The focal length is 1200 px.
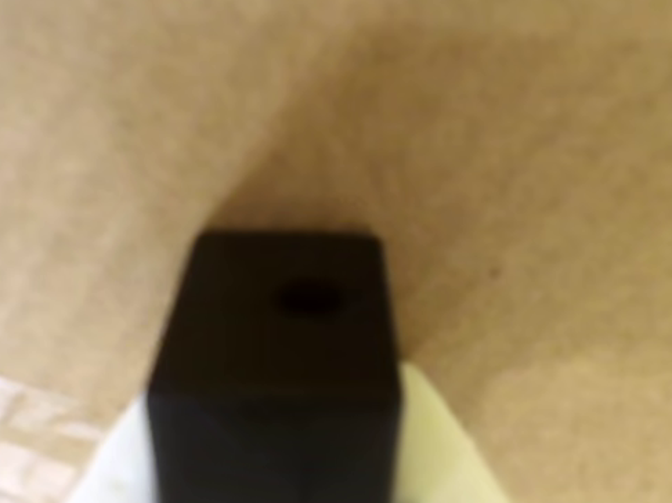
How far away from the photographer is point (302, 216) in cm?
7.5

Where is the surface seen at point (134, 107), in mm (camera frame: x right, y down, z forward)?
(-12, -9, 70)

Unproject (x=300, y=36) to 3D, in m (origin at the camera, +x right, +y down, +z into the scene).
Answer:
(-0.002, -0.012, 0.067)

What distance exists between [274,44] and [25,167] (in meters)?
0.017

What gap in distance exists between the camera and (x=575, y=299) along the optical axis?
8.1cm

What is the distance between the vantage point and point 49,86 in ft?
0.225

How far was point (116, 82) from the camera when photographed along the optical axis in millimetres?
69

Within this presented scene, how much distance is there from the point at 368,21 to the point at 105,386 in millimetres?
34

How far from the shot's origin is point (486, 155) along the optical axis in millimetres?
73

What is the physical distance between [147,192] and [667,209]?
0.034 metres

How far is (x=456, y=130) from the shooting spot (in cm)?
7.2

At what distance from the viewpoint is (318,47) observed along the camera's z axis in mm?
68

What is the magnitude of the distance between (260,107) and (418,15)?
0.036 feet

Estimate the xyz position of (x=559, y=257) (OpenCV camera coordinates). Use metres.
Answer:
(0.015, 0.000, 0.078)

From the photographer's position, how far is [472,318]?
0.081 m

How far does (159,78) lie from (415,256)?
0.021 m

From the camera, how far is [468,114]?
0.071m

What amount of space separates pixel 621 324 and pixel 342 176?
0.078 ft
